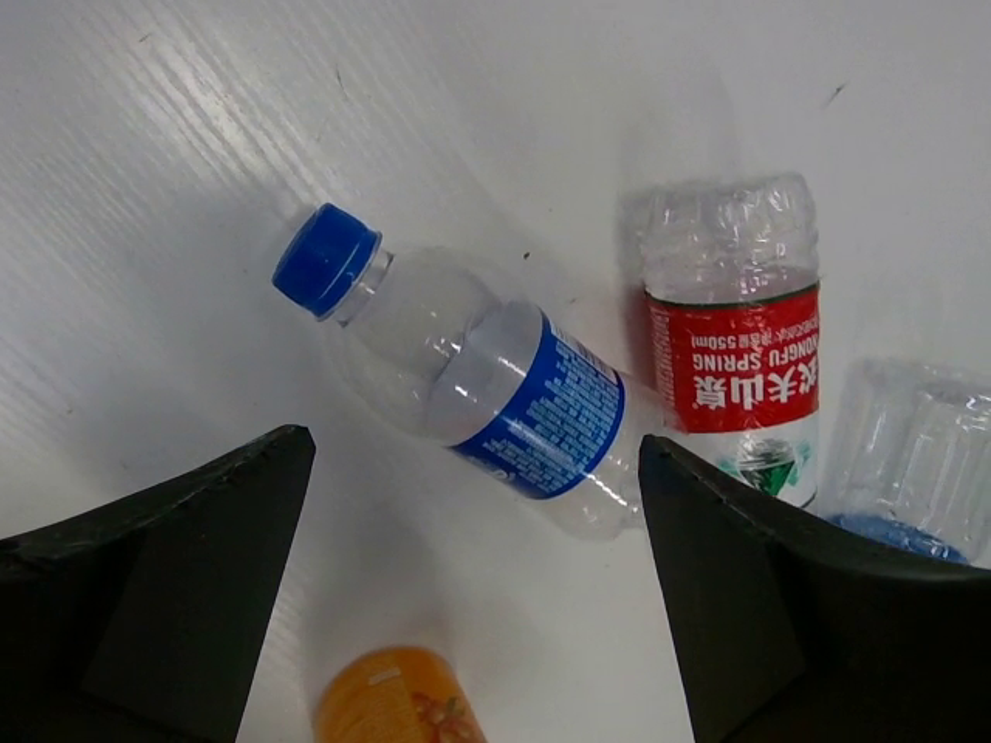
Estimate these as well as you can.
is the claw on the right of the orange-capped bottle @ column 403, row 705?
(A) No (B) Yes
B
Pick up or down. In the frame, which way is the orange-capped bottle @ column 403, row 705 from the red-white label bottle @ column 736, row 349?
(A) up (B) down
B
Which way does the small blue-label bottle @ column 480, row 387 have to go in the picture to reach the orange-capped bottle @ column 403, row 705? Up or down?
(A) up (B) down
B
